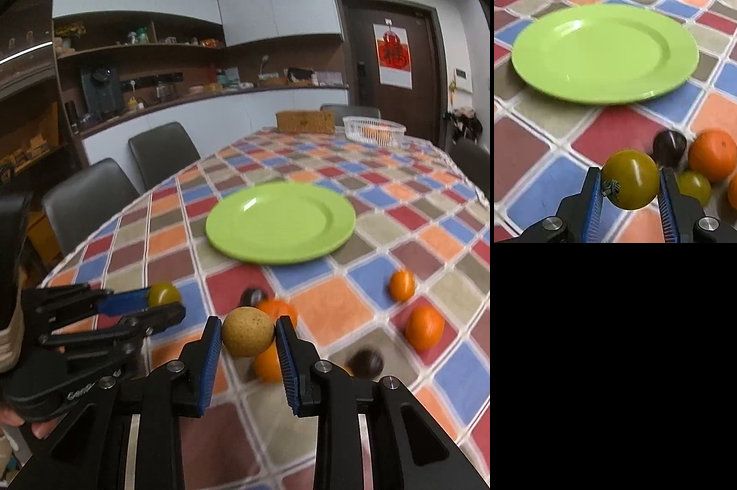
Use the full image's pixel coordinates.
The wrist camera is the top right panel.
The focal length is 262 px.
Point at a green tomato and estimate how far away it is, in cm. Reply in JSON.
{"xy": [631, 179], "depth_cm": 10.7}
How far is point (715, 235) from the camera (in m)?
0.071
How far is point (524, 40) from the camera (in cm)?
29.6
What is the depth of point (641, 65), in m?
0.292
